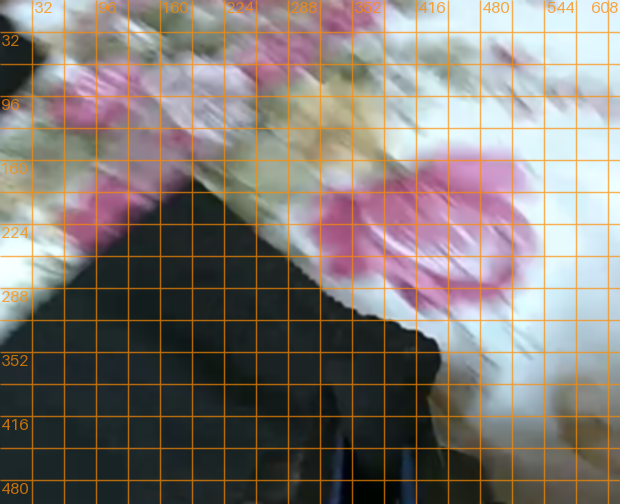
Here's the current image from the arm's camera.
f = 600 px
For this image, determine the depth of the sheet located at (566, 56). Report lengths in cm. 18.5
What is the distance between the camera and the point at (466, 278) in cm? 15.8
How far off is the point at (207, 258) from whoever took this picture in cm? 19.9
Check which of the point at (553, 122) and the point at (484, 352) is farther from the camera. point at (553, 122)
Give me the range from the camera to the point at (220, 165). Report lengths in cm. 22.8
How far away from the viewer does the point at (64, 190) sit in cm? 26.0
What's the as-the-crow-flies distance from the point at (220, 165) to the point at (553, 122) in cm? 12.4
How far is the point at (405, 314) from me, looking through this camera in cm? 16.0
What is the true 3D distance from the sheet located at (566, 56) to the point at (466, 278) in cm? 9.2
